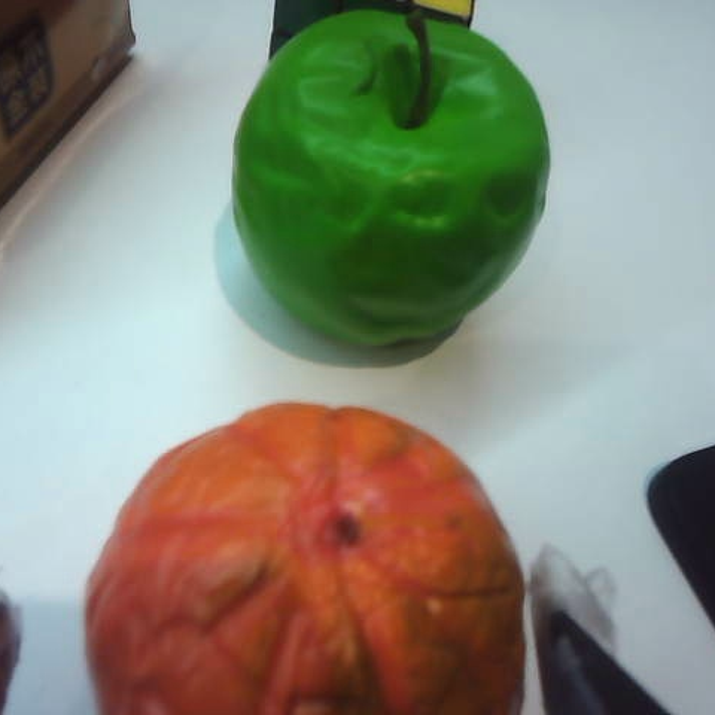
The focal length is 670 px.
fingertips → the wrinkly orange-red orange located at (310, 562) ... 16 mm
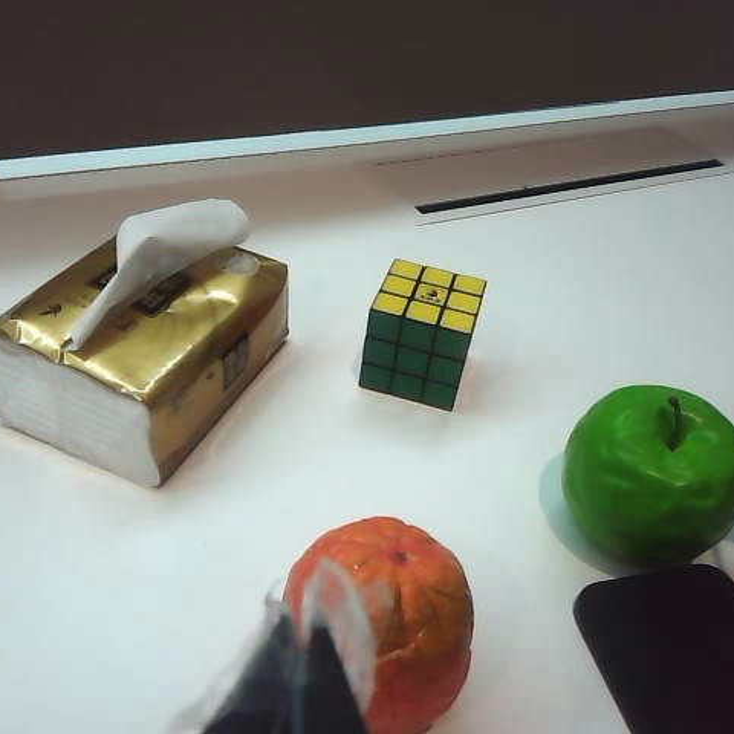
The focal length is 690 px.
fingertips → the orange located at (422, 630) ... 145 mm
